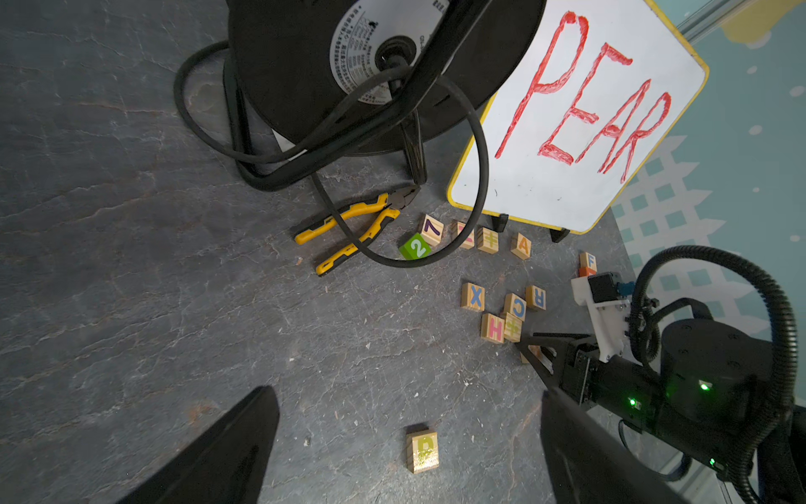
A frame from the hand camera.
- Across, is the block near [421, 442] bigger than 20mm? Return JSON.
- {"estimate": true}
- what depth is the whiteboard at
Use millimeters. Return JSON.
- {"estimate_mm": 354}
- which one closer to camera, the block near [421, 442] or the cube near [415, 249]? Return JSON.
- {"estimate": "block"}
